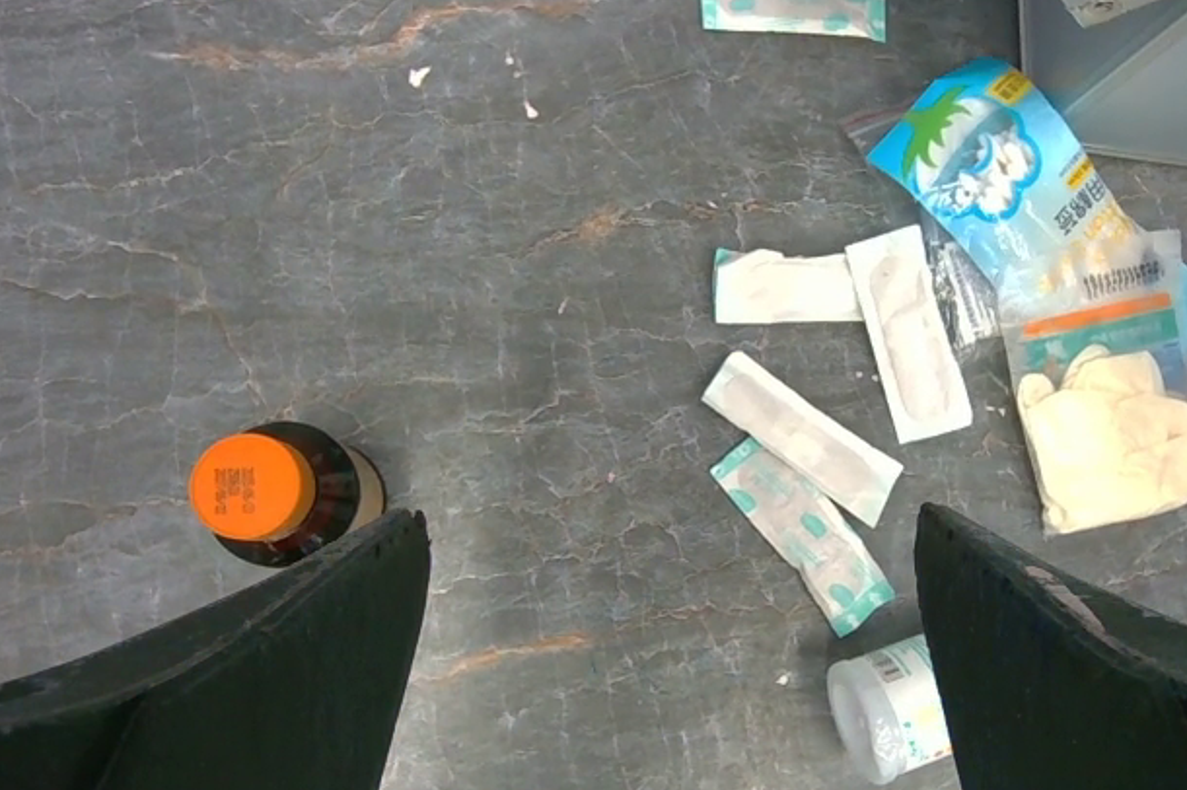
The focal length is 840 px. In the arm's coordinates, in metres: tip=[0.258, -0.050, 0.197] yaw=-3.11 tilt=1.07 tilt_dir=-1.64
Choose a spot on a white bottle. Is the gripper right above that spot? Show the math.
White bottle: at (880, 685)
Going straight down, the gripper lands at: (588, 553)
Offset right in the image ≈ 0.103 m
Offset up in the image ≈ -0.049 m
Image right, in the arm's axes = (cos(yaw), sin(yaw)) = (cos(-3.11), sin(-3.11)) = (-1.000, -0.032)
Image up, in the arm's axes = (-sin(yaw), cos(yaw)) = (0.032, -1.000)
Move = offset right · image right + offset up · image up = 0.103 · (-1.000, -0.032) + (-0.049) · (0.032, -1.000) = (-0.105, 0.046) m
Target = tip + move = (0.258, -0.050) + (-0.105, 0.046) = (0.153, -0.004) m
Distance to move = √((-0.105)² + 0.046²) = 0.115 m
Lined up (within 0.02 m)? 0.115 ≥ 0.02, so no
